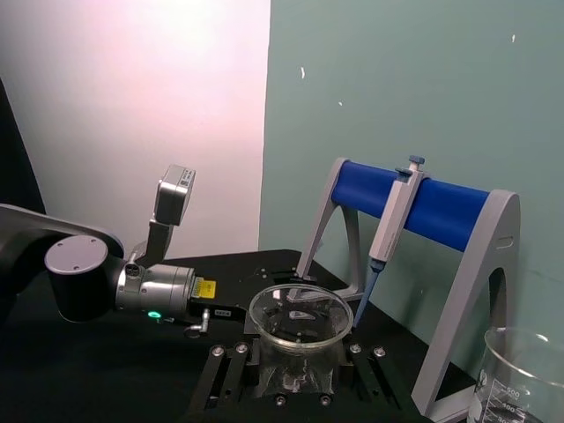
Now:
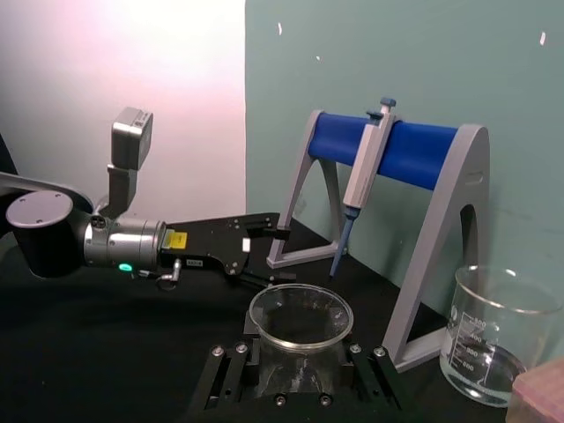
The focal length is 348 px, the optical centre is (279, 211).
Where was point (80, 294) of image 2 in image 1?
[100, 333]
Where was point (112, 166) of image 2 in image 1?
[154, 220]
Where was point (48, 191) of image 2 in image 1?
[83, 235]
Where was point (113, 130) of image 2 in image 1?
[159, 189]
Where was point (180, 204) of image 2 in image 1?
[194, 236]
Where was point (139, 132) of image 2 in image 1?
[184, 191]
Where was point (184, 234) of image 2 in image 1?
[213, 283]
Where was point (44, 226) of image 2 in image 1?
[80, 272]
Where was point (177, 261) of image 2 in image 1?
[206, 311]
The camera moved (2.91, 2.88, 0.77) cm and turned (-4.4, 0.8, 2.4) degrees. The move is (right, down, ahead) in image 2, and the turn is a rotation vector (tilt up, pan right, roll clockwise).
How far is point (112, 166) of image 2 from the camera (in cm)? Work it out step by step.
Match in image 1: (154, 220)
Lens distortion: small
Without the rotation = (154, 220) rotated by (4.4, -0.8, -2.4) degrees = (148, 199)
Parallax in x = 148 - 112 = 36 px
Pixels from centre = 148 - 279 = -131 px
Depth = (focal length × move right - pixels from centre × move ahead) / parallax = (348 × 2.91 - (-131) × 0.77) / 36 = (1012.68 - (-100.87)) / 36 = 1113.55 / 36 = 30.9 cm
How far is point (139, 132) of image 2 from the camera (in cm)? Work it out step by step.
Match in image 1: (184, 191)
Lens distortion: small
Without the rotation = (184, 191) rotated by (4.4, -0.8, -2.4) degrees = (177, 168)
Parallax in x = 177 - 139 = 38 px
Pixels from centre = 177 - 279 = -102 px
Depth = (focal length × move right - pixels from centre × move ahead) / parallax = (348 × 2.91 - (-102) × 0.77) / 38 = (1012.68 - (-78.54)) / 38 = 1091.22 / 38 = 28.7 cm
